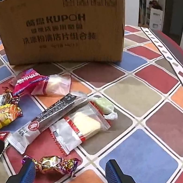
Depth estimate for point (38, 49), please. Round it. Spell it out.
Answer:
twenty-five centimetres
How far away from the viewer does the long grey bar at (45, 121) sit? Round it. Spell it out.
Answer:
fifteen centimetres
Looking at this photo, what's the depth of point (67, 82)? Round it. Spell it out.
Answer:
twenty-two centimetres
